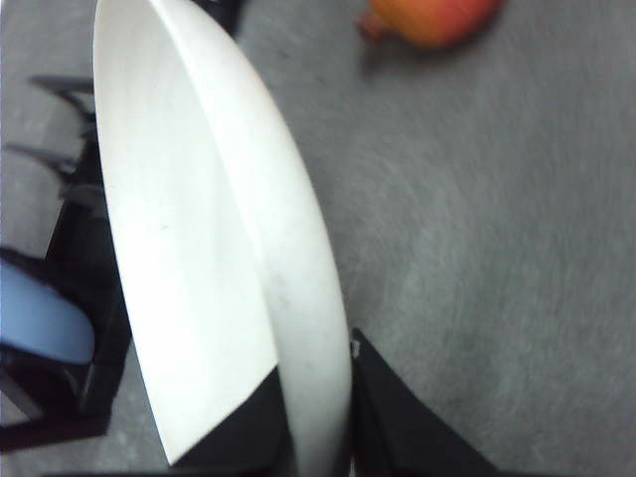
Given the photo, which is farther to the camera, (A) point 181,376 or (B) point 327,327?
(A) point 181,376

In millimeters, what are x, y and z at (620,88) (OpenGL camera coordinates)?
(124, 64, -195)

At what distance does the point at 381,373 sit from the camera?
0.10 m

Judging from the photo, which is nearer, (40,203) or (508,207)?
(508,207)

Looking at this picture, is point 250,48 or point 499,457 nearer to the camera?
point 499,457

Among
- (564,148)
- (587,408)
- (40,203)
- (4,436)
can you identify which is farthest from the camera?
(40,203)

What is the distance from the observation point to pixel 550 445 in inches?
7.22

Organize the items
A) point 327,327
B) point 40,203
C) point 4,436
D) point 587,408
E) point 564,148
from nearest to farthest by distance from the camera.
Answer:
point 327,327
point 587,408
point 564,148
point 4,436
point 40,203

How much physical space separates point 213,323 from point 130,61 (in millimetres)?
114

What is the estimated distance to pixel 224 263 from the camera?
194 millimetres

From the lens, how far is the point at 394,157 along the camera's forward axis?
0.25m

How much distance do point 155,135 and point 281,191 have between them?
0.15m

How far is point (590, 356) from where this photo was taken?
182 millimetres

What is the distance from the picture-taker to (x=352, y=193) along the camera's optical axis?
10.11 inches

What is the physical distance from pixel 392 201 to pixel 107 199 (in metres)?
0.15

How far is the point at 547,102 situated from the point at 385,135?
3.23 inches

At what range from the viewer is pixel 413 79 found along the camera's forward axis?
0.821 feet

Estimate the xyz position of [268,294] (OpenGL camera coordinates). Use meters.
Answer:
(-0.010, -0.009, -0.069)

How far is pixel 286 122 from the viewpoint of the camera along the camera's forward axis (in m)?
0.29

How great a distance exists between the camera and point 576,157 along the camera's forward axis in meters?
0.20

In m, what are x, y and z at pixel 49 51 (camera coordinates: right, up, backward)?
(-0.314, 0.208, -0.504)

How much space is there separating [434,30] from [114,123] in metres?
0.16

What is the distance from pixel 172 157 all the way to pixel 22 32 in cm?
52.1
